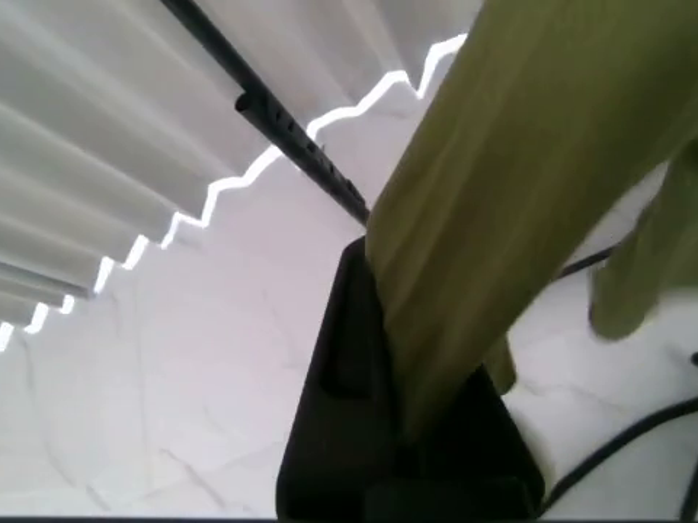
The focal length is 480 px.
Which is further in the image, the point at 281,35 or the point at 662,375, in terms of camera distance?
the point at 281,35

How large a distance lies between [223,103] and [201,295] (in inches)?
22.10

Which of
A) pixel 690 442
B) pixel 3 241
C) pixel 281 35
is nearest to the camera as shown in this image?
pixel 690 442

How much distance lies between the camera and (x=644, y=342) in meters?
0.899

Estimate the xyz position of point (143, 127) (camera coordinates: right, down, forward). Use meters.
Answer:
(-0.535, -0.350, 1.210)

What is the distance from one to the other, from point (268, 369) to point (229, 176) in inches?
24.34

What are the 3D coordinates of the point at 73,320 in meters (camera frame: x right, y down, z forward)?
(-0.973, 0.208, 1.631)

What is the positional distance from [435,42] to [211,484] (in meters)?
1.303

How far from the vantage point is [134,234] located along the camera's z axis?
1.510m

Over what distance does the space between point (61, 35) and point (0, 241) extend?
2.341 ft

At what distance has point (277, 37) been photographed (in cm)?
112.2

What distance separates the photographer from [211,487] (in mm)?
1175

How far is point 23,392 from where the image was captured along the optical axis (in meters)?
1.610

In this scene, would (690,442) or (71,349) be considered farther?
(71,349)

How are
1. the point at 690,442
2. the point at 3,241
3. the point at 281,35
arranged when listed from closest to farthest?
1. the point at 690,442
2. the point at 281,35
3. the point at 3,241

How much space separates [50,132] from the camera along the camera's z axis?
3.631ft

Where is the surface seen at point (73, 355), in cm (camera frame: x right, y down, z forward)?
(-93.7, 31.9, 156.9)

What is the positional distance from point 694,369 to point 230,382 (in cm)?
103.4

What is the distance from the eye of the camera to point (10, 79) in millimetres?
984

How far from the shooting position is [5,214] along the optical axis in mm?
1265

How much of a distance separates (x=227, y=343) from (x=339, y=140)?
0.667 metres

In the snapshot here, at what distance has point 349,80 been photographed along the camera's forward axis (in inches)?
51.15

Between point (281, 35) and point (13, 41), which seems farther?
point (281, 35)
